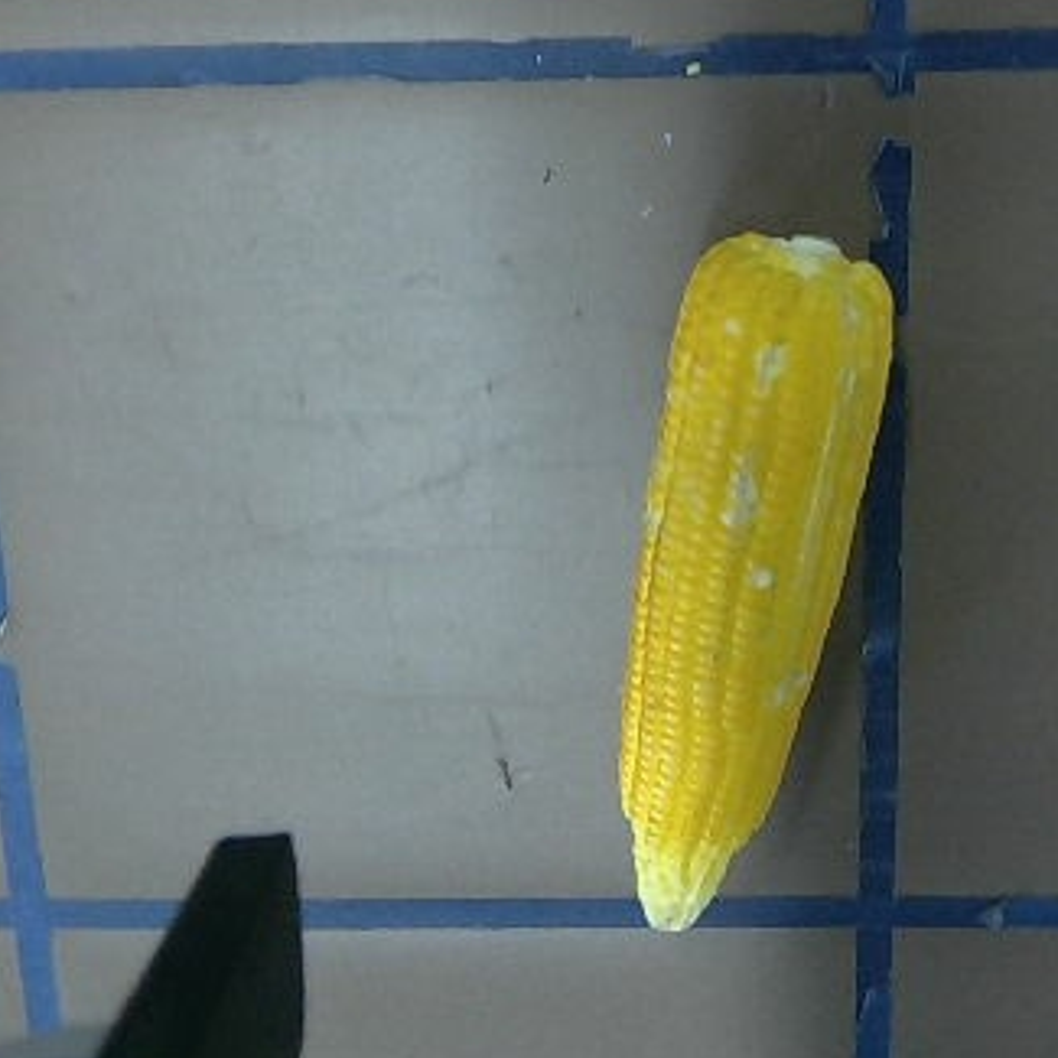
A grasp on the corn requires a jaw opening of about 5 cm.
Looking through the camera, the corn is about 34 cm away.
